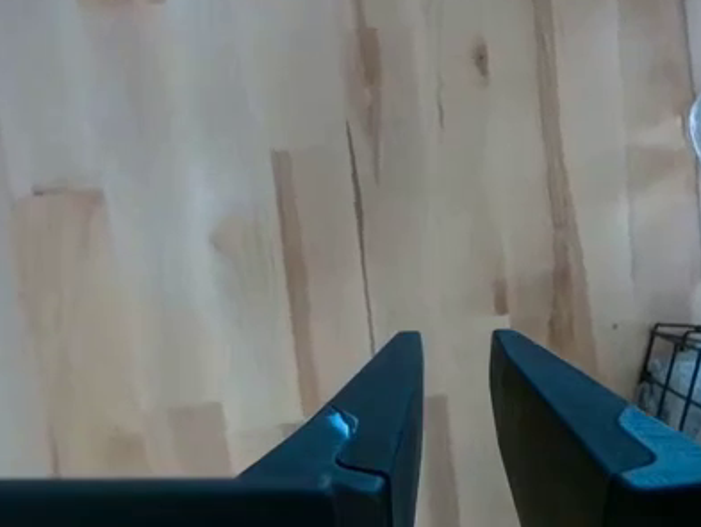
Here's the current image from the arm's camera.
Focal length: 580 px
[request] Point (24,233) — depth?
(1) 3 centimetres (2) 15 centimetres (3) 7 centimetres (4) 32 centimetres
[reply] (4) 32 centimetres
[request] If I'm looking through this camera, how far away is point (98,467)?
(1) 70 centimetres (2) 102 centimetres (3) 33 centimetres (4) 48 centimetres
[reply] (3) 33 centimetres
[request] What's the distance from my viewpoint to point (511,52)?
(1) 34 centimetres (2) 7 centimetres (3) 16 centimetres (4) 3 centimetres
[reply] (1) 34 centimetres
